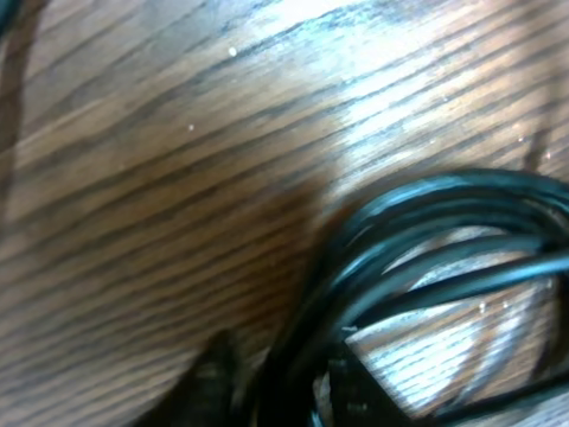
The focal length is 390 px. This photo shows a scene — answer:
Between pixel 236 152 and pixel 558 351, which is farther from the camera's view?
pixel 558 351

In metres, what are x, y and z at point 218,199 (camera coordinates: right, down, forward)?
(-0.016, -0.003, 0.095)

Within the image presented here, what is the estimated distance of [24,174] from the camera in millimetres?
91

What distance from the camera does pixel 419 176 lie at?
0.098 metres

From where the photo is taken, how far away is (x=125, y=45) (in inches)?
3.37

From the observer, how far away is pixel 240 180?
9.5 centimetres

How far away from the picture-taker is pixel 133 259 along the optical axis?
0.319 ft

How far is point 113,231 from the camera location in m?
0.095

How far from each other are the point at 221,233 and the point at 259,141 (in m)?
0.025

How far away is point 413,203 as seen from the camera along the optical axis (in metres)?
0.097

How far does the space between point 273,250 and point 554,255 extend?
65 mm

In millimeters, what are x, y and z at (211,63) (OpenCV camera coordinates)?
(-17, -34, 88)

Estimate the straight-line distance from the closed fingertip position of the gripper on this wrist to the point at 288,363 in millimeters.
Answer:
4

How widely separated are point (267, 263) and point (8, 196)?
6.4 centimetres

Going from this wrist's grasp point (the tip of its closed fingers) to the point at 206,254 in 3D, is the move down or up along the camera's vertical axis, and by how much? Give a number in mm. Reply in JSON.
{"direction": "up", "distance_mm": 24}

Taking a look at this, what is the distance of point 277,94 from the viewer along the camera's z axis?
0.091 meters

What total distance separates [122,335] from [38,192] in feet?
0.138

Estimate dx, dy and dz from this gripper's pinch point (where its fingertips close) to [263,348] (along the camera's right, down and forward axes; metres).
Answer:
(-0.005, 0.003, 0.011)

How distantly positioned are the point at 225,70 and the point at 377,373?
3.61 inches

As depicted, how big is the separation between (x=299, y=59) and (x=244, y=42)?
0.013 metres

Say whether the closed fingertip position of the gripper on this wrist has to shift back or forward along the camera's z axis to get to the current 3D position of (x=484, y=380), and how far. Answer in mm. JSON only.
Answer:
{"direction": "forward", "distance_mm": 20}

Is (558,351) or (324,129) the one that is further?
(558,351)

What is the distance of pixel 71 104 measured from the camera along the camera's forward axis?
0.088 meters

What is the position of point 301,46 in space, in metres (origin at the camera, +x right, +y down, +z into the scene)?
(0.004, -0.038, 0.088)
